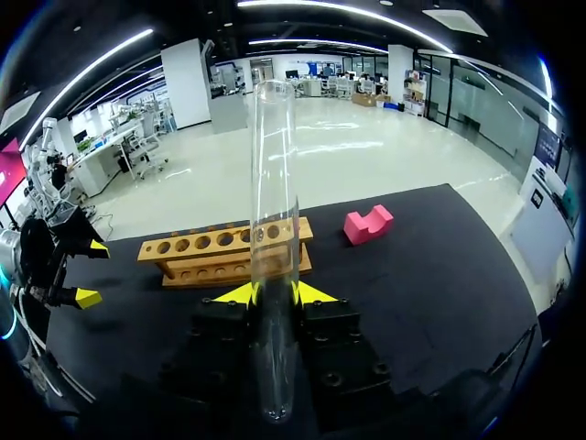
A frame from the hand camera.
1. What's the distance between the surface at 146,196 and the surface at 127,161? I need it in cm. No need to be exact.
approx 108cm
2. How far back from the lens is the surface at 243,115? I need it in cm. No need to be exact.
Its depth is about 342cm.
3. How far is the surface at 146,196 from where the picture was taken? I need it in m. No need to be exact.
Somewhere near 2.02m.
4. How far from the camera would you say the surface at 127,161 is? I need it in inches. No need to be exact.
Looks like 93in.
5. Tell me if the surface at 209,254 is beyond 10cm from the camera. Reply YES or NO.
YES
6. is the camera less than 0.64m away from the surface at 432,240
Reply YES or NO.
YES
